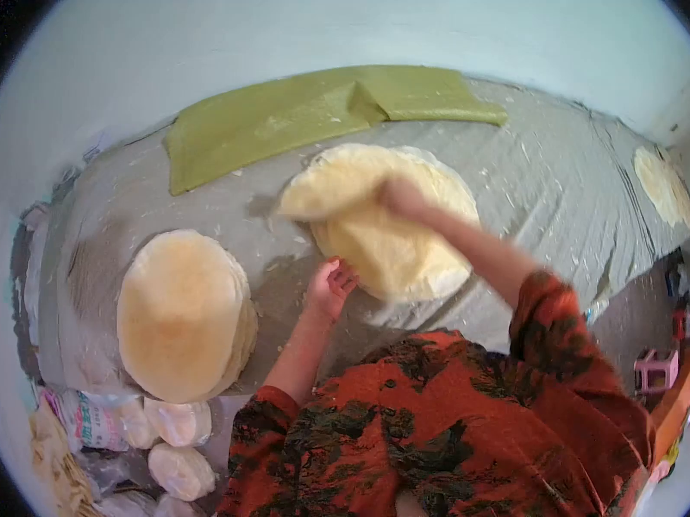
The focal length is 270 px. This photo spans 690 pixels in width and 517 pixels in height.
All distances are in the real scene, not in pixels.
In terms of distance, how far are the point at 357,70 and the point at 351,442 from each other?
0.955 metres

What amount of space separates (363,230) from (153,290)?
50.1 centimetres

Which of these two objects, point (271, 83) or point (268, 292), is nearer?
point (268, 292)

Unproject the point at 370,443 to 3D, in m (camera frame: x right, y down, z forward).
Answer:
(0.021, 0.173, 0.204)

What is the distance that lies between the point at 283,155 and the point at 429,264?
0.484m

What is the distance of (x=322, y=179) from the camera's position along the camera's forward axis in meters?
0.642

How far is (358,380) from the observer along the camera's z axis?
0.309 metres

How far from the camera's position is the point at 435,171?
0.653m

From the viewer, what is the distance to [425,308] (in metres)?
0.555

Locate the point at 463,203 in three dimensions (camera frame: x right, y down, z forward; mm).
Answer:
(302, -145, 628)

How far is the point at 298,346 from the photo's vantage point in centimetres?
39.7

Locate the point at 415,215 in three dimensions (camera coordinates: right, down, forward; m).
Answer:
(0.106, -0.065, 0.387)

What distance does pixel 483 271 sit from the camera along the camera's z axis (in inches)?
13.56

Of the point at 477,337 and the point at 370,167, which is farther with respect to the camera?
the point at 370,167

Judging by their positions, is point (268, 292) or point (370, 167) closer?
point (268, 292)

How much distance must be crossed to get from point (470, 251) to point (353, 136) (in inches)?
19.89

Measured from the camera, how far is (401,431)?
0.694 ft

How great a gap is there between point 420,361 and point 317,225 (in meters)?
0.405

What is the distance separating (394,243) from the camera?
1.916 feet

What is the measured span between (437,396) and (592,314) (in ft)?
3.983

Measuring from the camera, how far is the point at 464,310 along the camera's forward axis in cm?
55.4
